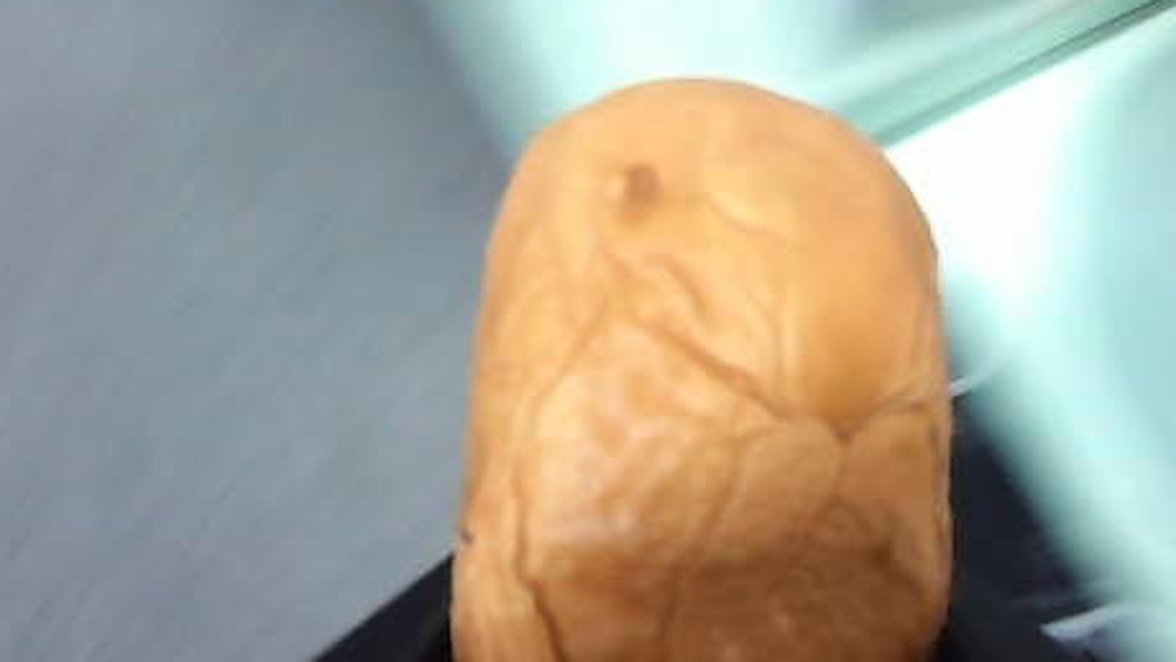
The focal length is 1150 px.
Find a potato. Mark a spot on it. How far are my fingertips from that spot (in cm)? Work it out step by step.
Where the fingertips would meet: at (694, 586), depth ≈ 12.3 cm
Potato: at (701, 558), depth ≈ 8.6 cm
Ahead = object depth − fingertip depth = 8.6 − 12.3 = -3.7 cm
Right of the fingertips ≈ 0.0 cm
Down from the fingertips ≈ -1.1 cm
Total distance = √(ahead² + right² + down²) = √((-3.7)² + 0.0² + (-1.1)²) = 3.9 cm
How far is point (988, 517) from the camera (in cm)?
26.5
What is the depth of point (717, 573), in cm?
8.6
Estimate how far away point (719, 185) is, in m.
0.095
